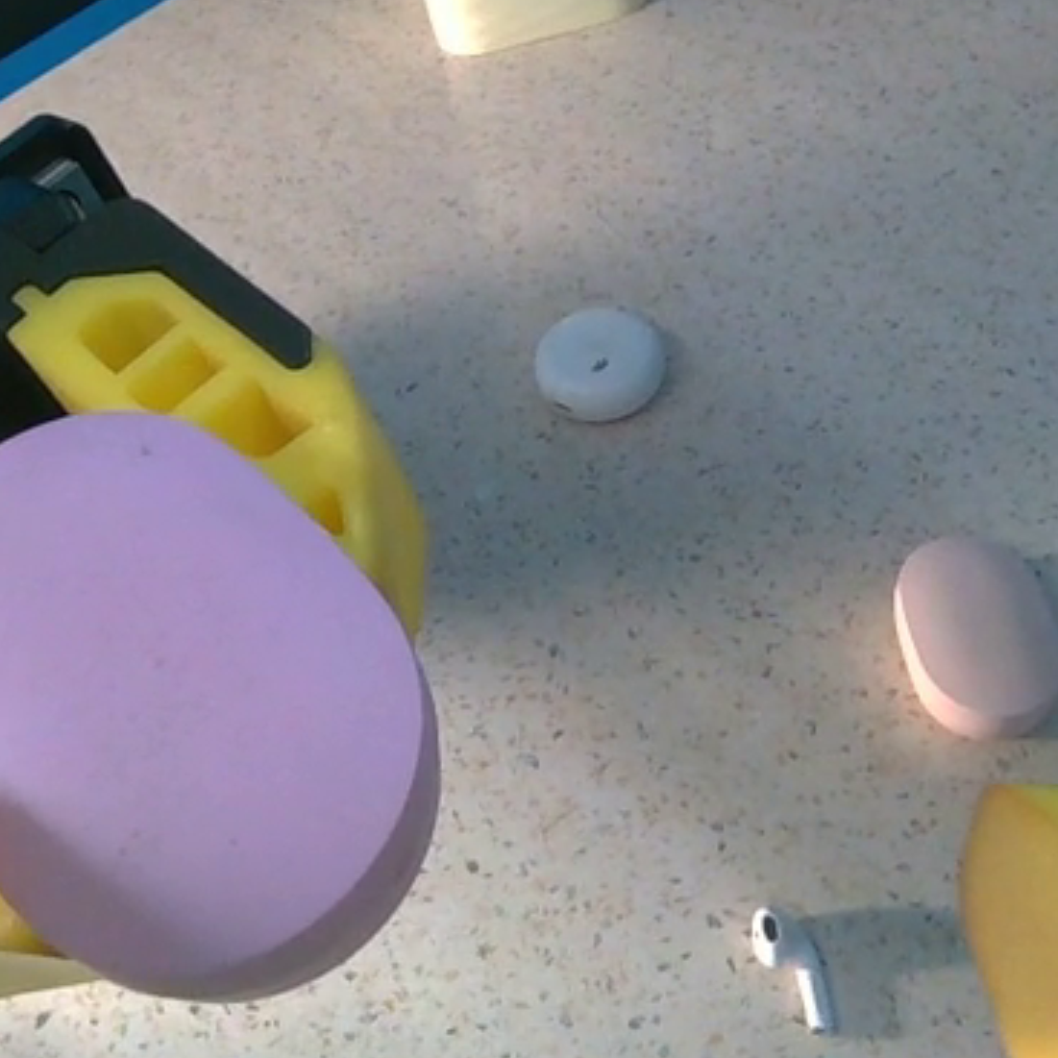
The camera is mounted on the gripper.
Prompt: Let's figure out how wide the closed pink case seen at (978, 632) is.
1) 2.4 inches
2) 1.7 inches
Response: 2

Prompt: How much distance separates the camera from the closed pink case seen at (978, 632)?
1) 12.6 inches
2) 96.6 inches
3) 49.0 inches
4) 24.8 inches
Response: 1

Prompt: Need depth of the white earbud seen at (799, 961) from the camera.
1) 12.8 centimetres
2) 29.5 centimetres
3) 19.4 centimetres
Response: 2

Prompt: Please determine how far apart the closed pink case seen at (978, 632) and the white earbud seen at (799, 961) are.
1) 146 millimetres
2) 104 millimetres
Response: 2

